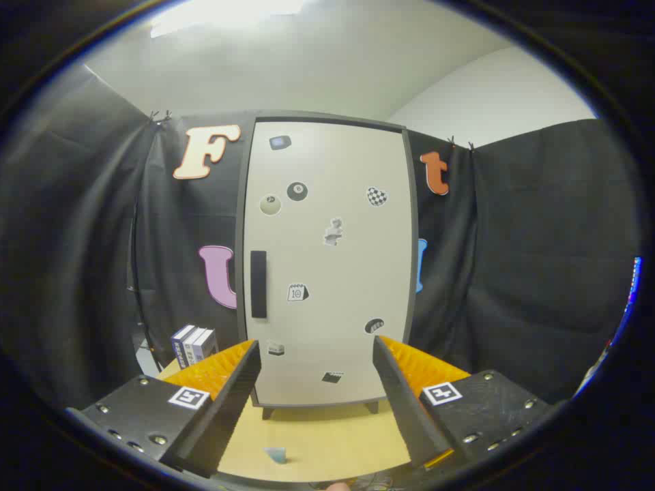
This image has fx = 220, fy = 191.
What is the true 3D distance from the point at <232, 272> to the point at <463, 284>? 1208 millimetres.
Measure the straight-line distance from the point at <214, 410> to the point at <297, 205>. 404 millimetres.
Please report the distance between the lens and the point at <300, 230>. 423 millimetres.
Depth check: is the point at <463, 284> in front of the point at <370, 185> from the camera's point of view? Nope.
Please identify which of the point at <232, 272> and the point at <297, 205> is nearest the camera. The point at <297, 205>.
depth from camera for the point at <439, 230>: 1075 millimetres.
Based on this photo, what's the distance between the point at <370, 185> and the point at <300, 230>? 182 millimetres.
